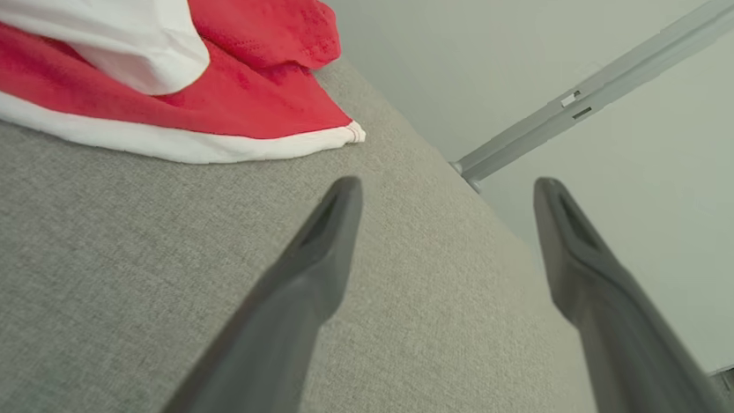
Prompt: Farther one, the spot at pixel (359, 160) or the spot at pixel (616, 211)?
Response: spot at pixel (616, 211)

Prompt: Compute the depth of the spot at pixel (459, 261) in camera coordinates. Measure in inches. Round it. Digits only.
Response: 14

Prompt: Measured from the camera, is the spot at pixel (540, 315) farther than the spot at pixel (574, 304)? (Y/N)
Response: Y

